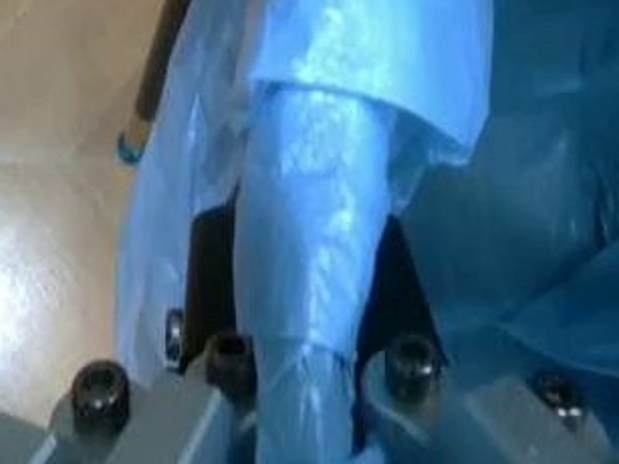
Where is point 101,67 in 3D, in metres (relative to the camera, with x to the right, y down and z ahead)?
(-0.265, -0.158, 0.804)

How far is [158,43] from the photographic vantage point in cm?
61.6

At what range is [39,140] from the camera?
0.767 meters

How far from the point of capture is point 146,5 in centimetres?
83.3

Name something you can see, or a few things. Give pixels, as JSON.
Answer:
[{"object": "bag", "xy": [355, 71]}]

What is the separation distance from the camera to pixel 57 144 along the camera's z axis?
2.542ft

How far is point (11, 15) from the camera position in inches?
30.38

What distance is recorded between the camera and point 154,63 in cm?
64.1

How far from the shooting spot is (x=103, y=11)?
2.668ft

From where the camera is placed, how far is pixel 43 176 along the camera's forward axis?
76.5 centimetres
